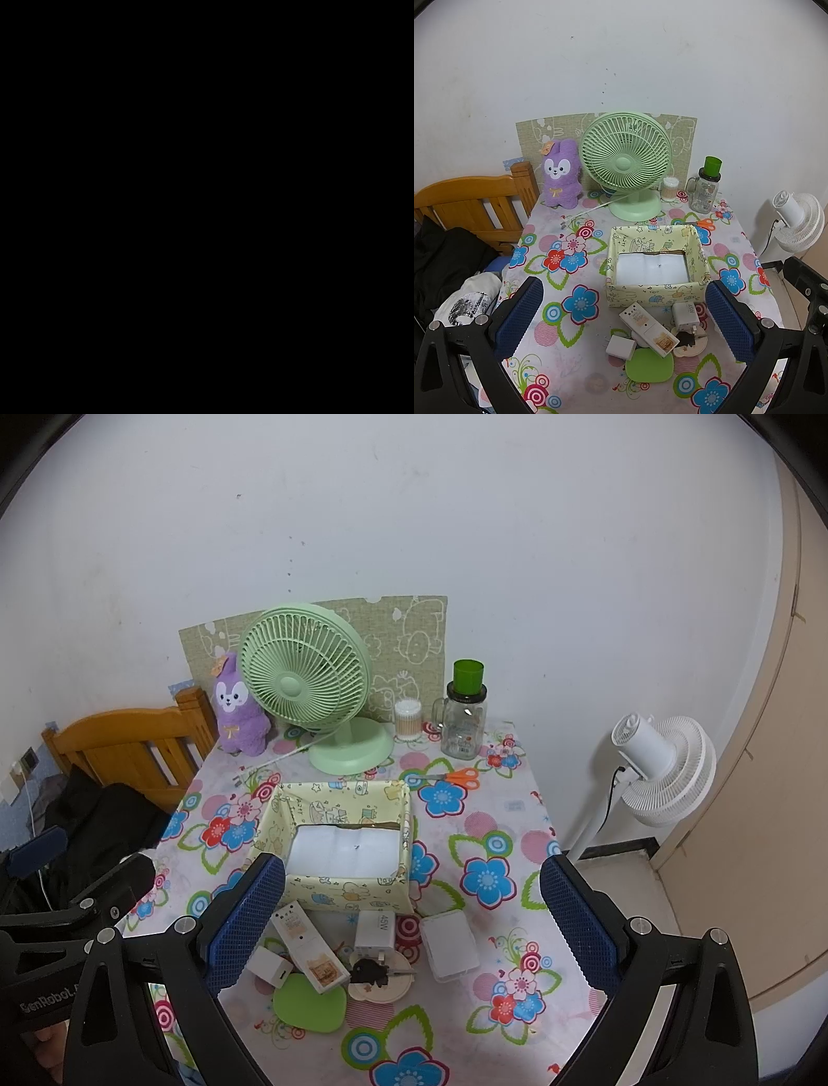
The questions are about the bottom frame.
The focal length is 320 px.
Query: How far from the camera would you say the point at (583,721) is? Report lengths in cm.
Result: 76
Query: Report the depth value at the point at (658,928). Report lengths in cm.
Result: 91
Query: dist the point at (557,712) to the round cream coaster located at (377,993)? Report lengths in cm.
Result: 71
Query: Tell me how far into the scene the round cream coaster located at (377,993) sits, measured from the camera. Report lengths in cm.
Result: 29
Query: Seen from the camera, which is farther off, the point at (293,659) or the point at (557,712)?
Result: point at (557,712)
Query: I need the actual distance from the point at (658,928) to the point at (242,1010), not the on-screen one. Report lengths in cm.
Result: 148
Query: The point at (242,1010) — depth? Report lengths in cm.
Result: 26
